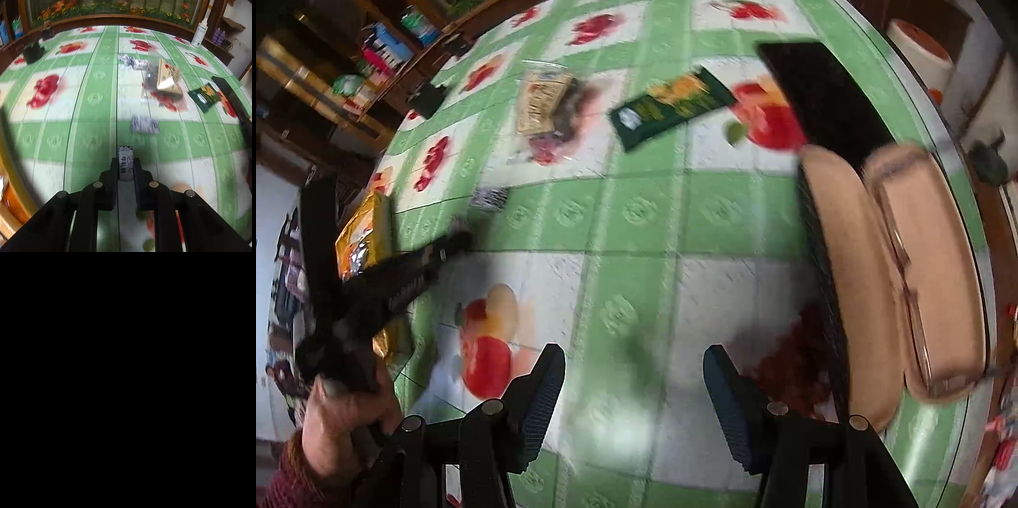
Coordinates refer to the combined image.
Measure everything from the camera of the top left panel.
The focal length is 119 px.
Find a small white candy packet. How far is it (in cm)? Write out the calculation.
Location: (125, 165)
Endpoints: (125, 145), (125, 181)
Size in pixels = 181 - 145 = 36 px
True size ≈ 3.7 cm
Distance = focal length · true size / size in pixels = 119 · 3.7 / 36 = 12.2 cm
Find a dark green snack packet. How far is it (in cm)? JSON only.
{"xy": [205, 95], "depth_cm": 19.2}
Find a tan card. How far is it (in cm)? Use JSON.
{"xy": [166, 77], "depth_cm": 15.7}
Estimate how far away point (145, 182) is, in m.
0.081
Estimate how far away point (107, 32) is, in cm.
32.9
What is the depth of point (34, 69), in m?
0.205
